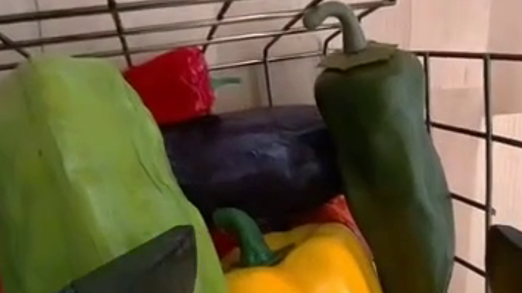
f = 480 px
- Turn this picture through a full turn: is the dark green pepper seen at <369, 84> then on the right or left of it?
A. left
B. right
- B. right
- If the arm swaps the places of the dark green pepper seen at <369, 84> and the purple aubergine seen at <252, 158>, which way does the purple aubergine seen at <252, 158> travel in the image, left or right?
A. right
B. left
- A. right
